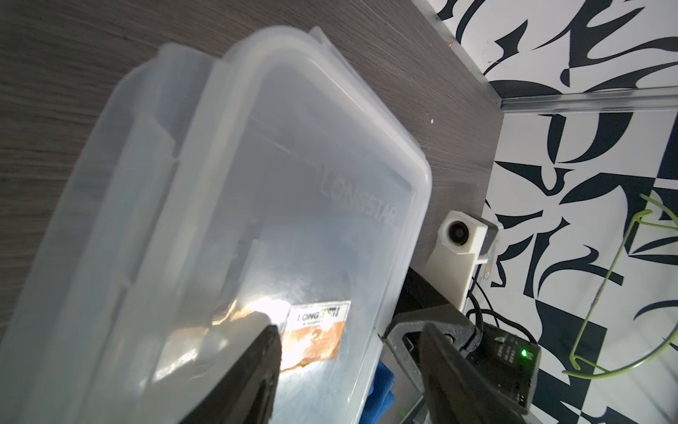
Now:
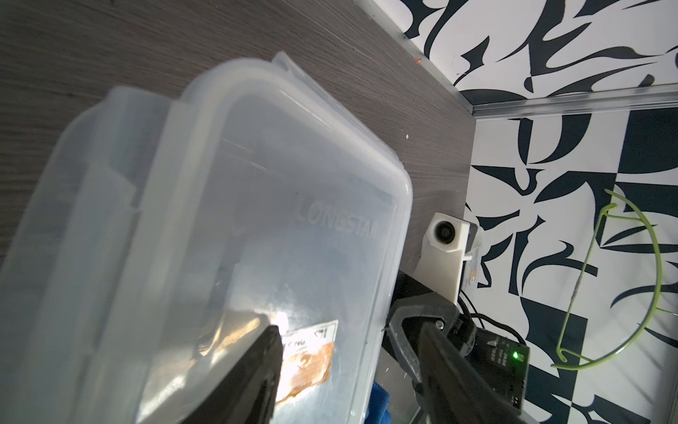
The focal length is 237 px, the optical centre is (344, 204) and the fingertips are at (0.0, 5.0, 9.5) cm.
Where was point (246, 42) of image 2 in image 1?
[283, 5]
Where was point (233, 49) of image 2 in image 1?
[271, 11]
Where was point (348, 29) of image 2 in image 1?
[382, 2]
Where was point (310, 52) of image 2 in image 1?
[344, 21]
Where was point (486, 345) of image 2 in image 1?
[494, 341]
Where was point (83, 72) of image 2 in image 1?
[137, 18]
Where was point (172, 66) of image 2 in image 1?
[215, 22]
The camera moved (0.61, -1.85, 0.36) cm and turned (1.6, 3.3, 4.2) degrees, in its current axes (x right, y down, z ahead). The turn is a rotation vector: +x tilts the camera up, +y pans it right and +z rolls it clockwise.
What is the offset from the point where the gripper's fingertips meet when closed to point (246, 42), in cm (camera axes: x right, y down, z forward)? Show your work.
Match in image 1: (283, 5)
Lens distortion: small, but non-square pixels can throw off triangulation
Estimated depth ≈ 16.9 cm
Right of the camera ≈ -7.0 cm
Down from the camera ≈ -10.8 cm
From the fingertips = (right, down, depth) - fingertips = (-7.0, -10.8, 16.9) - (0.0, 5.0, 9.5) = (-7.0, -15.8, 7.4) cm
Between the fingers? no
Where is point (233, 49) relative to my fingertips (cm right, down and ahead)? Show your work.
Match in image 1: (271, 11)
Lens distortion: small, but non-square pixels can throw off triangulation
Estimated depth ≈ 16.3 cm
Right of the camera ≈ -7.7 cm
Down from the camera ≈ -10.0 cm
From the fingertips = (right, down, depth) - fingertips = (-7.7, -10.0, 16.3) - (0.0, 5.0, 9.5) = (-7.7, -15.0, 6.8) cm
Between the fingers? no
